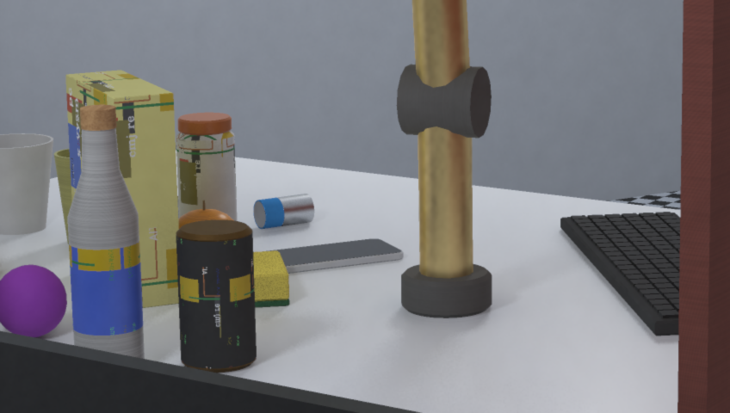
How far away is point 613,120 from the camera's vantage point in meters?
5.49

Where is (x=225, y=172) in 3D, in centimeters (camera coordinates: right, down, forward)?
(-14.6, -3.5, 215.4)

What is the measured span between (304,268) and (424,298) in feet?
0.72

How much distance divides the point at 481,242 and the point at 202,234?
0.54m

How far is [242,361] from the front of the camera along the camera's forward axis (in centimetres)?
178.1

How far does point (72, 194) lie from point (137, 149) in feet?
0.59

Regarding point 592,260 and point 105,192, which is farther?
point 592,260

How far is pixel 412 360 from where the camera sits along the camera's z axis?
1802mm

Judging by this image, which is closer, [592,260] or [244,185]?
[592,260]

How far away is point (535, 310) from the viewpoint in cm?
195.6

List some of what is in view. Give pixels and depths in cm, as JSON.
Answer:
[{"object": "ball", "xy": [31, 300], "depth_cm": 186.2}, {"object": "battery", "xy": [283, 211], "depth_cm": 230.5}]

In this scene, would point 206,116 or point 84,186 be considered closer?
point 84,186

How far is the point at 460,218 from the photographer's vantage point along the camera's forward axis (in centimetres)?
193.2

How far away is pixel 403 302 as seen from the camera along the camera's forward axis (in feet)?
6.43

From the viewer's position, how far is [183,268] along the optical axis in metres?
1.77

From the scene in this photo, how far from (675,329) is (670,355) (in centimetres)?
6.4

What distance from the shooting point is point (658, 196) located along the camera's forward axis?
5569mm

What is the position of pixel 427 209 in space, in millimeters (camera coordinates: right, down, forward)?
(58, 3, 1934)
